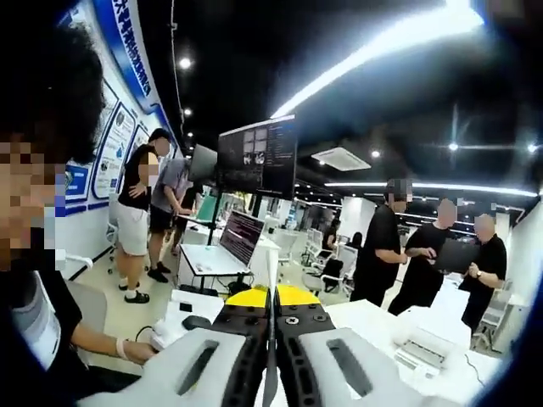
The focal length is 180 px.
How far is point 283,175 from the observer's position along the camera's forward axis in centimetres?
72.1

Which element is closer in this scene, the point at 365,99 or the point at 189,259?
the point at 189,259

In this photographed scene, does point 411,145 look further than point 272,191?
Yes

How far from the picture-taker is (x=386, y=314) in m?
0.786

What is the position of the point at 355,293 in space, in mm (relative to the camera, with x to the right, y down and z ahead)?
(681, 715, 1219)

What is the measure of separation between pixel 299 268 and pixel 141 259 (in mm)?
3377

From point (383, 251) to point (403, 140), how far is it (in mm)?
2386

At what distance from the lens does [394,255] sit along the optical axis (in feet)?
3.307

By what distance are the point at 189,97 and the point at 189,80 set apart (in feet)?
1.808

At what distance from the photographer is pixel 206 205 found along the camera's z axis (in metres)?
1.575

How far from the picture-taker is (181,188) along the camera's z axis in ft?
5.641

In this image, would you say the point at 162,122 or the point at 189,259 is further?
the point at 162,122

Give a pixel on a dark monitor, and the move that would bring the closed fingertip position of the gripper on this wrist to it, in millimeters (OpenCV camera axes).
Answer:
(259, 157), offset (-69, -283, 683)

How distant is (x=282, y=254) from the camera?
3.001 meters

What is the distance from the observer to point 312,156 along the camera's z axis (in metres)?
3.520

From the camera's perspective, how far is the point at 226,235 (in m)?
1.006

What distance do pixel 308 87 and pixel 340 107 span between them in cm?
89.1

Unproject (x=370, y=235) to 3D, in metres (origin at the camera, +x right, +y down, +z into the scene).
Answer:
(0.750, 0.221, 1.200)
